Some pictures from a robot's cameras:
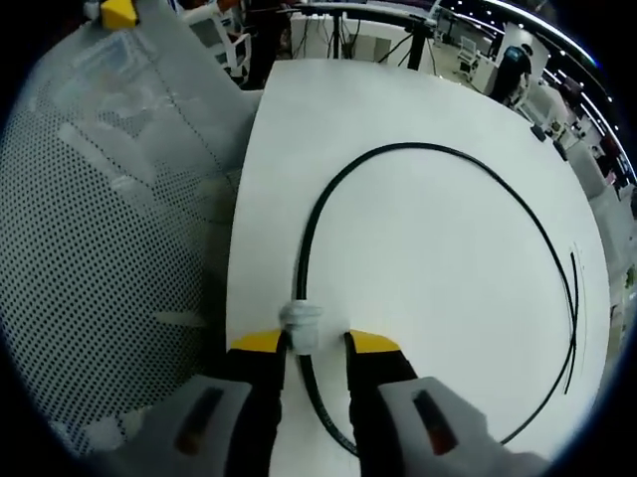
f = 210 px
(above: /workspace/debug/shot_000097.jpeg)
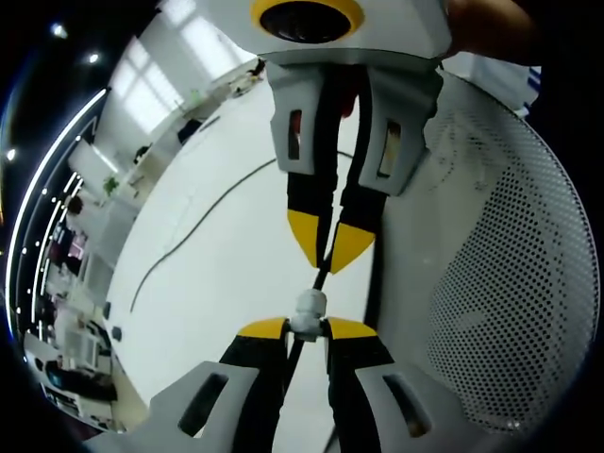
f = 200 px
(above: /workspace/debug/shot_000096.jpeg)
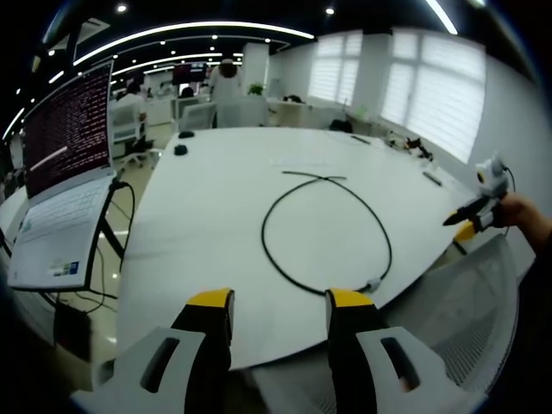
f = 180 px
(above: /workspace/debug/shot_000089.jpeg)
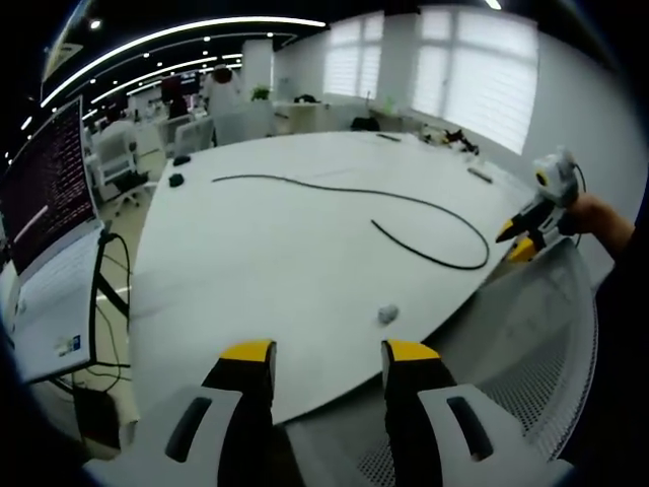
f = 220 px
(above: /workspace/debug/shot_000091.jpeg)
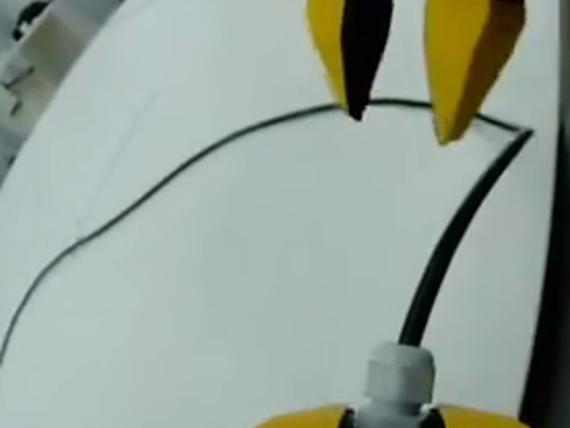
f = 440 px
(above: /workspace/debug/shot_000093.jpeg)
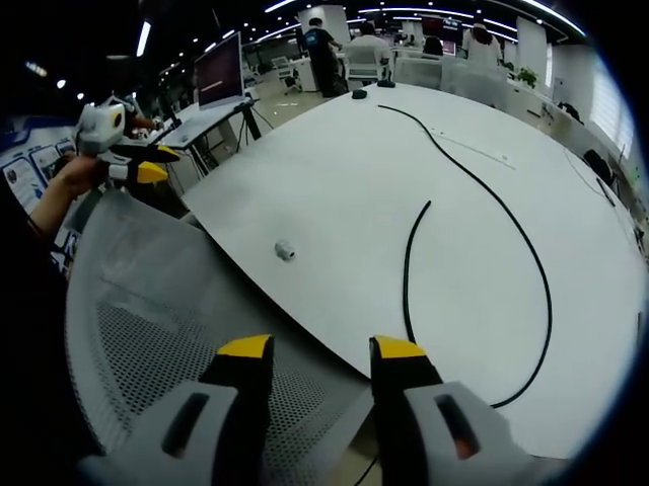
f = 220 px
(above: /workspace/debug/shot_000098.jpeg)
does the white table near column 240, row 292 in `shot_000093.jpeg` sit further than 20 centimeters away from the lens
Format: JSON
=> {"answer": true}
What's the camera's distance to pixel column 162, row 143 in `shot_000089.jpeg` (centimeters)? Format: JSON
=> {"answer_cm": 275.8}
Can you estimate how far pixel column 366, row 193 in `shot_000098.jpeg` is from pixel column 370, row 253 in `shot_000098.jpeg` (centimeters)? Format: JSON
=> {"answer_cm": 12.7}
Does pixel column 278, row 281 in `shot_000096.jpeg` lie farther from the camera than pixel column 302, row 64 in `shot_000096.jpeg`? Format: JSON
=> {"answer": true}
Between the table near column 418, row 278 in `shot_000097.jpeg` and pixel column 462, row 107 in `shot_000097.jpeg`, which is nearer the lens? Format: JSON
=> {"answer": "table near column 418, row 278 in `shot_000097.jpeg`"}
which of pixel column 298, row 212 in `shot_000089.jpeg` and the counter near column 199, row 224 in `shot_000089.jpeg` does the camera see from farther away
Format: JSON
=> {"answer": "pixel column 298, row 212 in `shot_000089.jpeg`"}
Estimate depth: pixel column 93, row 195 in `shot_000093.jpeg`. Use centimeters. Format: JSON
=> {"answer_cm": 59.9}
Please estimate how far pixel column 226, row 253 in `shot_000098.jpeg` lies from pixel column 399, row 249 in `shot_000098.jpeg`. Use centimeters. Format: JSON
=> {"answer_cm": 28.9}
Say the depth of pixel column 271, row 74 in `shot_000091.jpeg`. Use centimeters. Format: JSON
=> {"answer_cm": 366.8}
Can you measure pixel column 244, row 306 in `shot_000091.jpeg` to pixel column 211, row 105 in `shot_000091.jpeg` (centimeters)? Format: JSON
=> {"answer_cm": 252.5}
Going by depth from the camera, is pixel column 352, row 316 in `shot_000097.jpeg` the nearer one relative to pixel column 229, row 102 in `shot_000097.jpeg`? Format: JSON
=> {"answer": true}
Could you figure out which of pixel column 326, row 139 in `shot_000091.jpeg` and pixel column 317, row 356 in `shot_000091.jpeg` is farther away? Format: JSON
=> {"answer": "pixel column 326, row 139 in `shot_000091.jpeg`"}
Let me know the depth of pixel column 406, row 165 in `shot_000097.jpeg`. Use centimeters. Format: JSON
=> {"answer_cm": 18.3}
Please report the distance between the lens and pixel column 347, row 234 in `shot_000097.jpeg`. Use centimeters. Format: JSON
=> {"answer_cm": 15.0}
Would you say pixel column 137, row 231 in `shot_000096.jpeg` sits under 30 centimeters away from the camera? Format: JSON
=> {"answer": false}
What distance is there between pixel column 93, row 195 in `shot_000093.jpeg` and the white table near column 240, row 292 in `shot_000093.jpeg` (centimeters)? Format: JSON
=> {"answer_cm": 35.0}
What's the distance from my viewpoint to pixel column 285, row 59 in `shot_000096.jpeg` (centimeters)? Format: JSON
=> {"answer_cm": 6.6}
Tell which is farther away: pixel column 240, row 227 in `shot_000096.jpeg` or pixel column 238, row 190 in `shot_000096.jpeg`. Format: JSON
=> {"answer": "pixel column 238, row 190 in `shot_000096.jpeg`"}
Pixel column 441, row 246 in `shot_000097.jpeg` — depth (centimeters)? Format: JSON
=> {"answer_cm": 14.9}
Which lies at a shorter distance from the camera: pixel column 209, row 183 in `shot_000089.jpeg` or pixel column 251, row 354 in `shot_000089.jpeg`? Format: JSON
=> {"answer": "pixel column 251, row 354 in `shot_000089.jpeg`"}
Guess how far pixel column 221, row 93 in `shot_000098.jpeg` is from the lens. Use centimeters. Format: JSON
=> {"answer_cm": 52.6}
